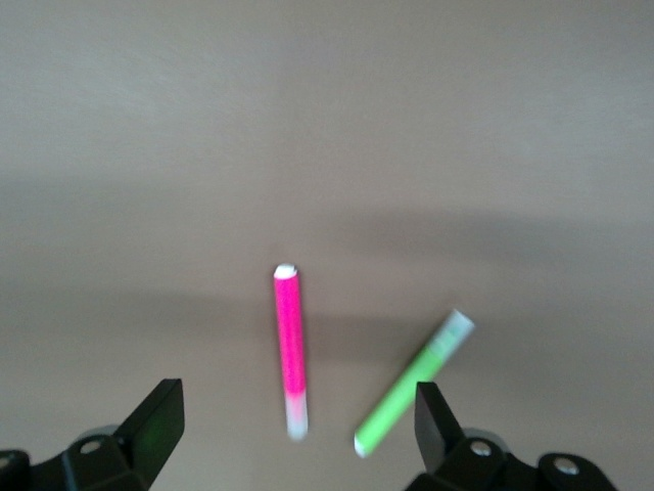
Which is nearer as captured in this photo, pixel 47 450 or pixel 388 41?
pixel 388 41

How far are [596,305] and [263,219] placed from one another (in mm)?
247

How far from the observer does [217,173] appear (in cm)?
26.2

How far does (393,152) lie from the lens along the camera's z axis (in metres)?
0.26

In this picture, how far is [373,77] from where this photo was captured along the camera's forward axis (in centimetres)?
24.9

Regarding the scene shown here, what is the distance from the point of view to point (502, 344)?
29.2 centimetres

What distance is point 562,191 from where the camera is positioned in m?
0.27

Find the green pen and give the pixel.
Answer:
(412, 382)

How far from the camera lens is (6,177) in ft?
0.86

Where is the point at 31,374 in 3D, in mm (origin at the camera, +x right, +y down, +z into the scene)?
(-225, 96, 295)

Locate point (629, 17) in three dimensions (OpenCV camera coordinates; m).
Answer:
(0.185, -0.141, 0.242)

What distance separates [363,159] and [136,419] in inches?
7.73

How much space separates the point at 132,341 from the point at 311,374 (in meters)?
0.13

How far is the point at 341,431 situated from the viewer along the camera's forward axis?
1.009ft

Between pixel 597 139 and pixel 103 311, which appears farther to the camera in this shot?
pixel 103 311

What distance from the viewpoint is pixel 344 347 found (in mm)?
291

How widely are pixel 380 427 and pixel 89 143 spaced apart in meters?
0.29
